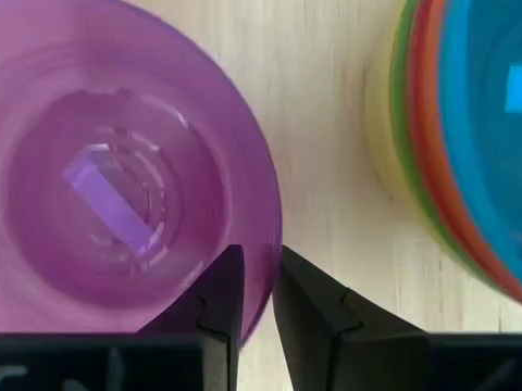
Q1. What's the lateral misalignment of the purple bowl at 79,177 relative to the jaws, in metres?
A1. Left: 0.065 metres

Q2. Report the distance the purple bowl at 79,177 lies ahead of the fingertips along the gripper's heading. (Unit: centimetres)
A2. 2.8 centimetres

